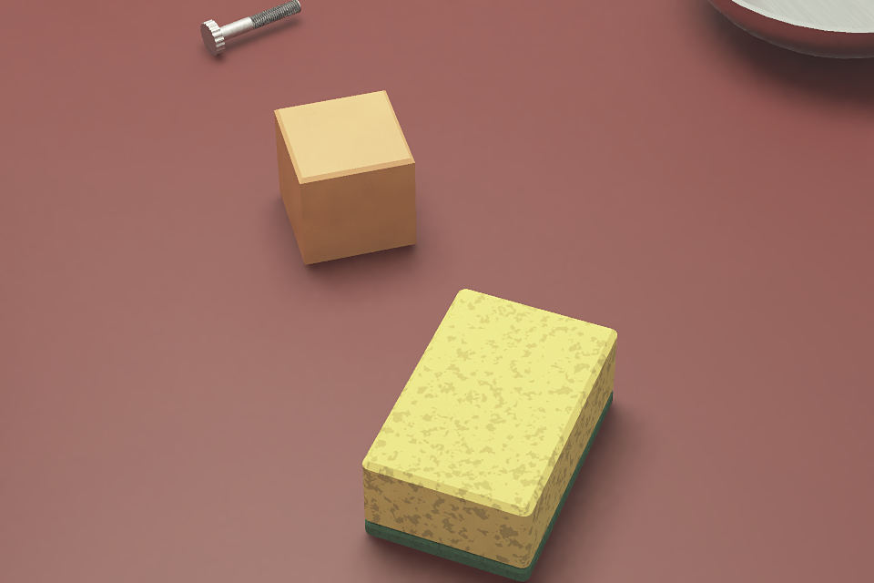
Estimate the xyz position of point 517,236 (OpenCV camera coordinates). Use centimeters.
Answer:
(3.1, -2.1, 84.9)

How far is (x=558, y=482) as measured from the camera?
28.90 inches

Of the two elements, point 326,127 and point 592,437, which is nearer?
point 592,437

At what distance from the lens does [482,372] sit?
749mm

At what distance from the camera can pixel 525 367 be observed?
2.461 feet

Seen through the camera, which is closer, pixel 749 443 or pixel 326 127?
pixel 749 443

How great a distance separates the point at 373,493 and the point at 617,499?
87mm

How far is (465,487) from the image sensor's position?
0.712 meters

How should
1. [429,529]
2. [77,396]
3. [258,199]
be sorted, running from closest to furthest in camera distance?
[429,529] → [77,396] → [258,199]

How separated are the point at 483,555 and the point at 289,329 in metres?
0.133

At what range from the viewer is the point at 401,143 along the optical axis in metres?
0.822

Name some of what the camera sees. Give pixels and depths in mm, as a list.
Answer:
- bolt (243,25): 929 mm

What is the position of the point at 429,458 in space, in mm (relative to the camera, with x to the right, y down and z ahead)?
(-2, 54, 721)

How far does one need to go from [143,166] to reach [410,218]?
0.117 m

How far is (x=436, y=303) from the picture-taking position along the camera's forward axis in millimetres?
823

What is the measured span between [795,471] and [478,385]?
0.376 ft

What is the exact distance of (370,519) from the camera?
0.738 m

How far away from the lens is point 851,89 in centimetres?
91.2
